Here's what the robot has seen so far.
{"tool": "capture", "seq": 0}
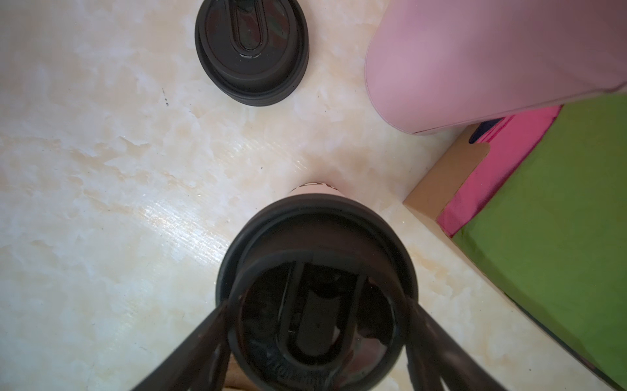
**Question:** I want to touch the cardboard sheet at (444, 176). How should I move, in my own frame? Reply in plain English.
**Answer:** 10.3cm to the right, 1.7cm up and 10.1cm forward in the hand's frame.

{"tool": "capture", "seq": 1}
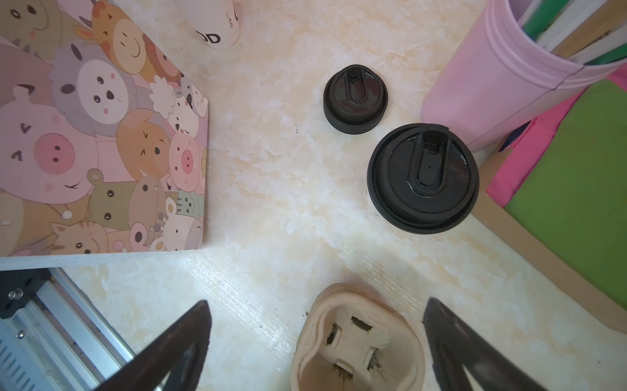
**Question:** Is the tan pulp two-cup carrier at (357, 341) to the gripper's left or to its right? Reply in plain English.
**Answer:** right

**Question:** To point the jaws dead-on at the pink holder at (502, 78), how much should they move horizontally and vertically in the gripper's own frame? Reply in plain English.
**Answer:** Needs 16.0cm to the right and 8.2cm up to point at the pink holder at (502, 78).

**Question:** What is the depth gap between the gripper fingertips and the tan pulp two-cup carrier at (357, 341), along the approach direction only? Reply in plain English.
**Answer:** Approximately 7.6cm.

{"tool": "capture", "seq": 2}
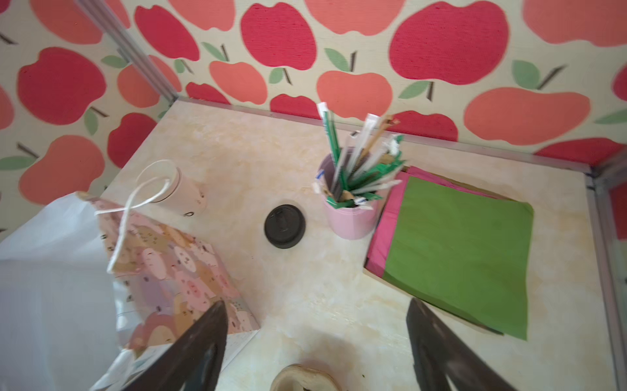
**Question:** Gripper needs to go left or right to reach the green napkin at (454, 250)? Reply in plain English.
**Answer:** That's right.

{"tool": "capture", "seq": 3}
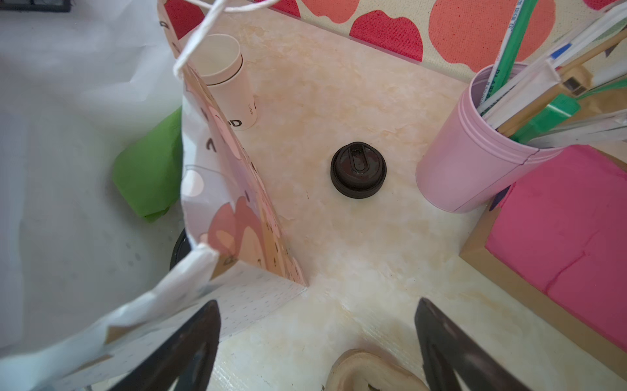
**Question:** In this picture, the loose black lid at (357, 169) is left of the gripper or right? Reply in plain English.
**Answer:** The answer is right.

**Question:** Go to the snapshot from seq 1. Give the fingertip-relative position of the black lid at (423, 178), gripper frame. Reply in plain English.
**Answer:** Estimate: 8.4cm to the right, 1.7cm up and 9.6cm forward.

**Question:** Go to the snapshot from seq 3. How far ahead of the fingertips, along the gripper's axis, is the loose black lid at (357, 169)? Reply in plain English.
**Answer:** Estimated 25.8cm.

